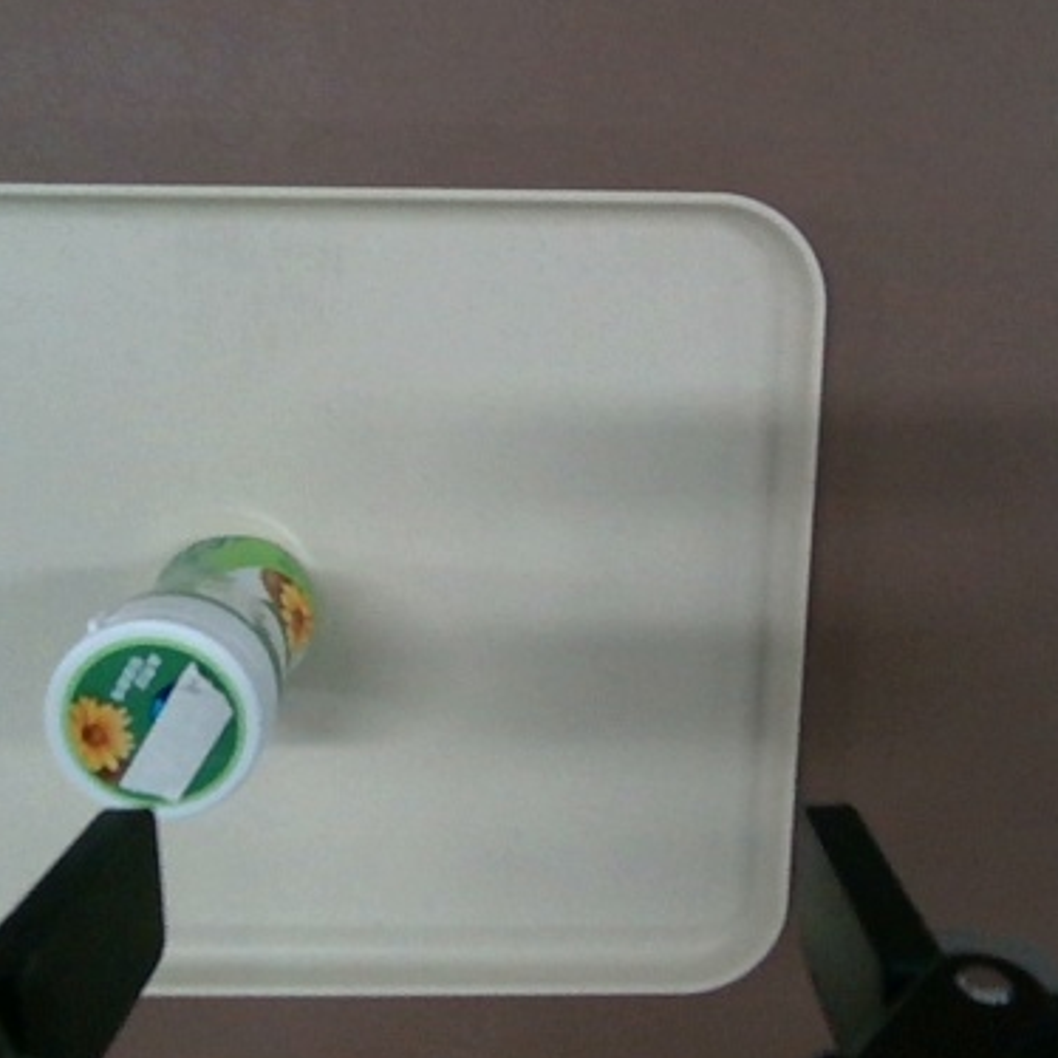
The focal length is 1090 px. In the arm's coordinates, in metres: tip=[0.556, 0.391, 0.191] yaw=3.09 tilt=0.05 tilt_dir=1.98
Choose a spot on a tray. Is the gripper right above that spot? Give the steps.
Tray: pixel (570, 439)
Where the gripper would land: (512, 501)
Error right in the image: about 0.019 m
Error up in the image: about 0.019 m
Image right, in the arm's axes = (cos(yaw), sin(yaw)) = (cos(3.09), sin(3.09)) = (-0.999, 0.052)
Image up, in the arm's axes = (-sin(yaw), cos(yaw)) = (-0.052, -0.999)
Move = error right * image right + error up * image up = 0.019 * (-0.999, 0.052) + 0.019 * (-0.052, -0.999) = (-0.020, -0.018) m
Goal = tip + move = (0.556, 0.391) + (-0.020, -0.018) = (0.536, 0.373) m
Length of the move = sqrt((-0.020)^2 + (-0.018)^2) = 0.027 m
Lined up (within 0.02 m)? 0.027 >= 0.02, so no
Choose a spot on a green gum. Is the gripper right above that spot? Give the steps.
Green gum: pixel (176, 702)
Where the gripper would land: (512, 501)
Error right in the image: about -0.082 m
Error up in the image: about -0.030 m
Image right, in the arm's axes = (cos(yaw), sin(yaw)) = (cos(3.09), sin(3.09)) = (-0.999, 0.052)
Image up, in the arm's axes = (-sin(yaw), cos(yaw)) = (-0.052, -0.999)
Move = error right * image right + error up * image up = -0.082 * (-0.999, 0.052) + (-0.030) * (-0.052, -0.999) = (0.083, 0.026) m
Goal = tip + move = (0.556, 0.391) + (0.083, 0.026) = (0.639, 0.417) m
Length of the move = sqrt(0.083^2 + 0.026^2) = 0.087 m
Lined up (within 0.02 m)? 0.087 >= 0.02, so no
